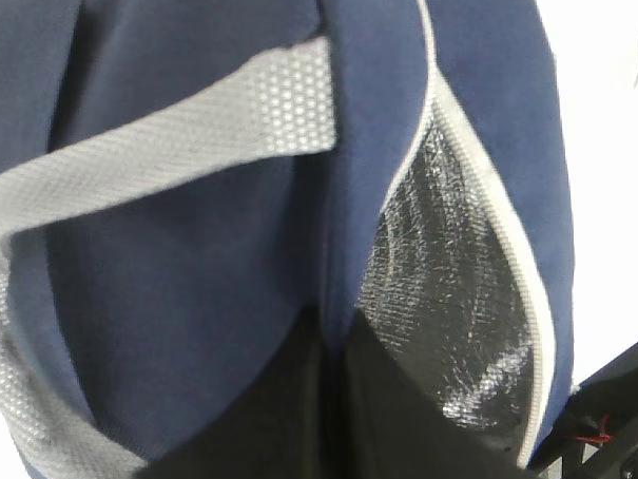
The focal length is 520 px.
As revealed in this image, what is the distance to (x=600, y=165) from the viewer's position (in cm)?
47.2

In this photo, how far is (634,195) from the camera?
0.50 m

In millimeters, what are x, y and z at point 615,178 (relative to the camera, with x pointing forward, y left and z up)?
(484, -276, 57)

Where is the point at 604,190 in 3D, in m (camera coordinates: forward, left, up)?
(0.479, -0.263, 0.045)

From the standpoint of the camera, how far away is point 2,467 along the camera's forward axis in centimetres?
27.9

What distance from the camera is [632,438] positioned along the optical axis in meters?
0.52

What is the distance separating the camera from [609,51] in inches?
18.15

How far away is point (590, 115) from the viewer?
457 millimetres

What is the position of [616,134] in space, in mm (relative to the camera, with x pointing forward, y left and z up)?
(477, -273, 97)

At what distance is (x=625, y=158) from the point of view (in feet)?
1.60

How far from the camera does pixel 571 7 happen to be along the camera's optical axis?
0.43 meters

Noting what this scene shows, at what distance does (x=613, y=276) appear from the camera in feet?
1.64

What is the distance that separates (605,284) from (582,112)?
0.543 ft

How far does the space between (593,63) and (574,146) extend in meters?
0.07
